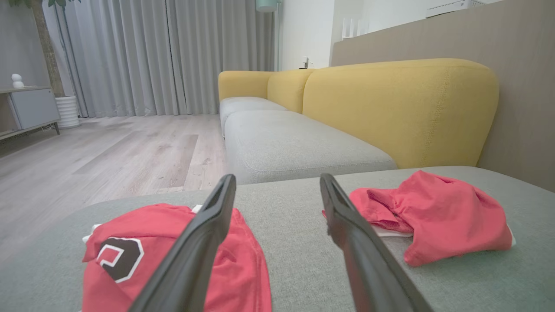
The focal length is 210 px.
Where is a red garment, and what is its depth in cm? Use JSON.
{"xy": [436, 207], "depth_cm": 27.5}
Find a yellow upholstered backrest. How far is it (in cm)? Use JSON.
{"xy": [415, 106], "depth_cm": 71.4}
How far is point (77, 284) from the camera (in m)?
0.222
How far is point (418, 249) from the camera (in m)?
0.235
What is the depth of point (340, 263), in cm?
24.9
